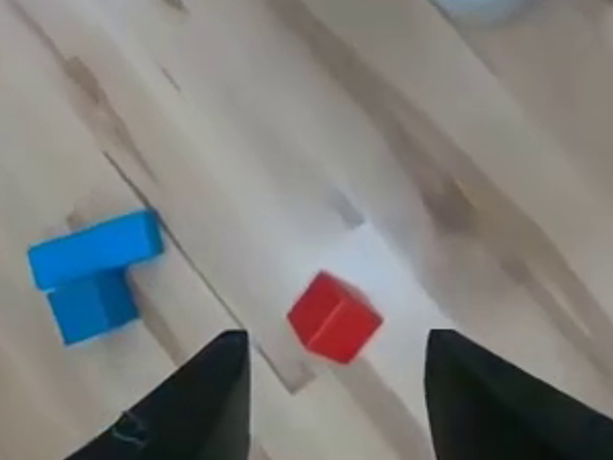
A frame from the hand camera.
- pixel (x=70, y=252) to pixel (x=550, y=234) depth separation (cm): 5
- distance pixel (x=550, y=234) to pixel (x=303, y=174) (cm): 12
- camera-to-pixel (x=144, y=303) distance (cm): 36
